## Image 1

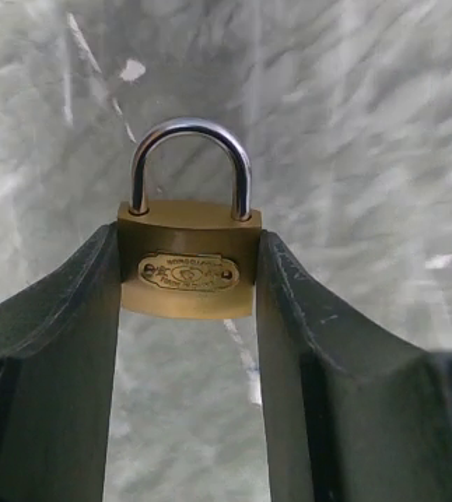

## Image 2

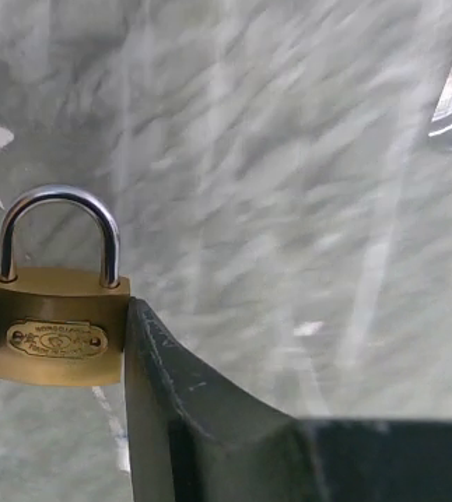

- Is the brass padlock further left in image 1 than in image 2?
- no
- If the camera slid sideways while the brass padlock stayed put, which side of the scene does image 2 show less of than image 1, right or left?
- left
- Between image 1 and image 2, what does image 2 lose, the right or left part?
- left
